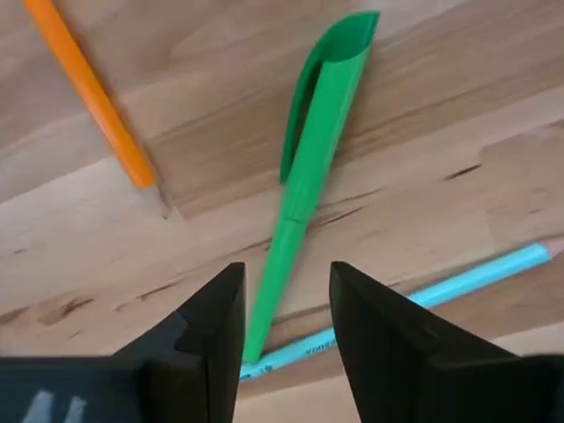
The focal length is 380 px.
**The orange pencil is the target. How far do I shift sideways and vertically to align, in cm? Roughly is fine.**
7 cm left, 7 cm up.

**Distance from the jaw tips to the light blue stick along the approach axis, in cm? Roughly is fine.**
3 cm.

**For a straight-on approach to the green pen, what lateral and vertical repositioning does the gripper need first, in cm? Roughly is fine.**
1 cm right, 6 cm up.

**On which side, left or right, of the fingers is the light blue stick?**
Right.

